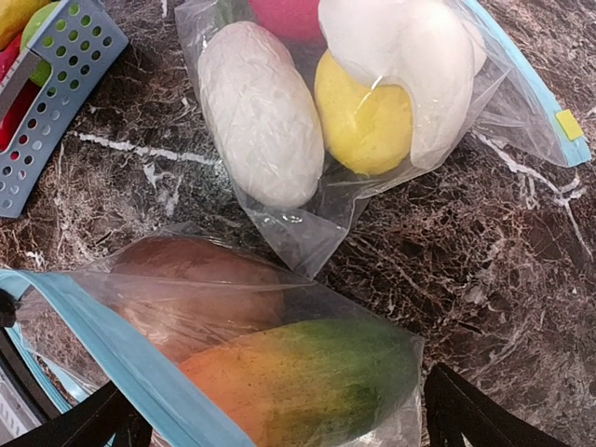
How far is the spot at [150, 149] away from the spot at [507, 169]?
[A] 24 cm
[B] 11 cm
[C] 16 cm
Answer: A
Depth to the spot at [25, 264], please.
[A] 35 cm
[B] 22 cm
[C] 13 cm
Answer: B
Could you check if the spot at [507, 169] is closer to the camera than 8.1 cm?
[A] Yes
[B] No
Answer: B
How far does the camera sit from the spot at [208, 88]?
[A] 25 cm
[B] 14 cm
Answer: B
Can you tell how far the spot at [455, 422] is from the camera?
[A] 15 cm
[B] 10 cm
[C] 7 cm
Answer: C
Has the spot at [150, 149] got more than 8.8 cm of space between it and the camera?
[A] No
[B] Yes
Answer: B
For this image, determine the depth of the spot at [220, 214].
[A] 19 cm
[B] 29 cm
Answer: A
